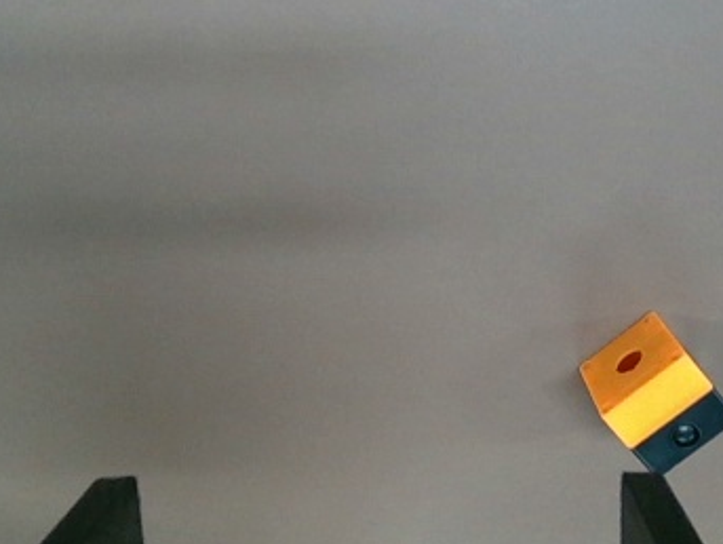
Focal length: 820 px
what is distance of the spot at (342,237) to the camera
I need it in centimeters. 58.7 cm.
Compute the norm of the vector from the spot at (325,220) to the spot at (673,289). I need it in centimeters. 26.1 cm.
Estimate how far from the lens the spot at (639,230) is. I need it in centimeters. 57.6 cm.
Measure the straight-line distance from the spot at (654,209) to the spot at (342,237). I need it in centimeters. 22.5 cm.
